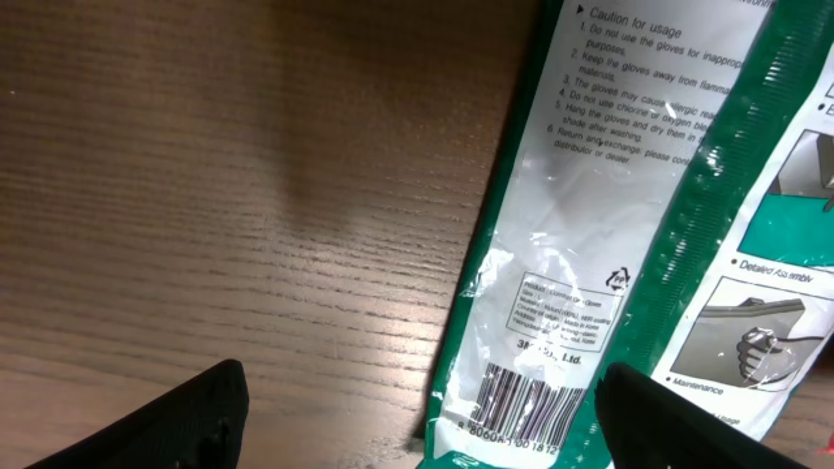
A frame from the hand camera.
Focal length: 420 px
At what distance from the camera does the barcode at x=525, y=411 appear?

15.2 cm, roughly.

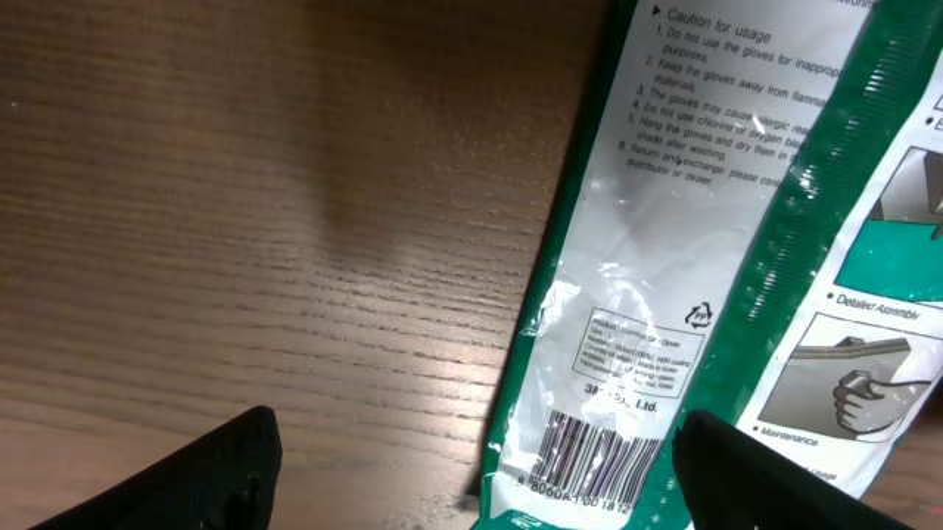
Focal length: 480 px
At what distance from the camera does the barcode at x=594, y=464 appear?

15.2 cm, roughly.

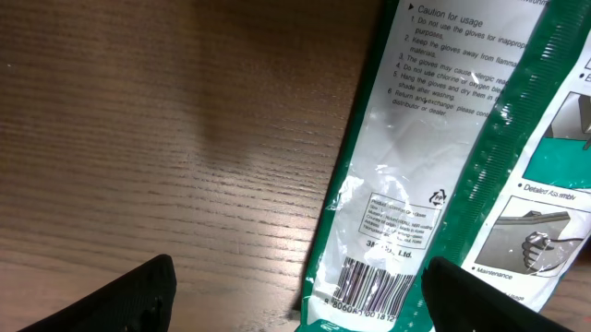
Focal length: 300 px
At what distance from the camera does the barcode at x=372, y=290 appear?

15.2 cm, roughly.

